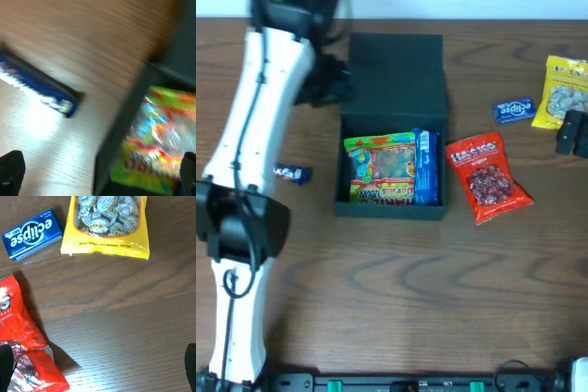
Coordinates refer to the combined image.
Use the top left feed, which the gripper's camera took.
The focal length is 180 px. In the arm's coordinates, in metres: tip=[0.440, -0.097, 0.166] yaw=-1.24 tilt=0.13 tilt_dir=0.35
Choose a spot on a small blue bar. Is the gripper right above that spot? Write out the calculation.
Small blue bar: at (29, 84)
Where the gripper would land: (100, 83)
Error right in the image ≈ -0.096 m
Error up in the image ≈ 0.004 m
Image right, in the arm's axes = (cos(yaw), sin(yaw)) = (cos(-1.24), sin(-1.24)) = (0.325, -0.946)
Image up, in the arm's axes = (-sin(yaw), cos(yaw)) = (0.946, 0.325)
Move = error right × image right + error up × image up = -0.096 × (0.325, -0.946) + 0.004 × (0.946, 0.325) = (-0.027, 0.092) m
Target = tip + move = (0.440, -0.097) + (-0.027, 0.092) = (0.413, -0.005) m
Distance to move = √((-0.027)² + 0.092²) = 0.096 m
Lined up (within 0.02 m)? 0.096 ≥ 0.02, so no
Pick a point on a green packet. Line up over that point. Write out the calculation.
Green packet: at (176, 136)
Where the gripper would land: (100, 83)
Error right in the image ≈ 0.111 m
Error up in the image ≈ -0.072 m
Image right, in the arm's axes = (cos(yaw), sin(yaw)) = (cos(-1.24), sin(-1.24)) = (0.325, -0.946)
Image up, in the arm's axes = (-sin(yaw), cos(yaw)) = (0.946, 0.325)
Move = error right × image right + error up × image up = 0.111 × (0.325, -0.946) + (-0.072) × (0.946, 0.325) = (-0.032, -0.128) m
Target = tip + move = (0.440, -0.097) + (-0.032, -0.128) = (0.408, -0.225) m
Distance to move = √((-0.032)² + (-0.128)²) = 0.132 m
Already lined up (within 0.02 m)? 0.132 ≥ 0.02, so no
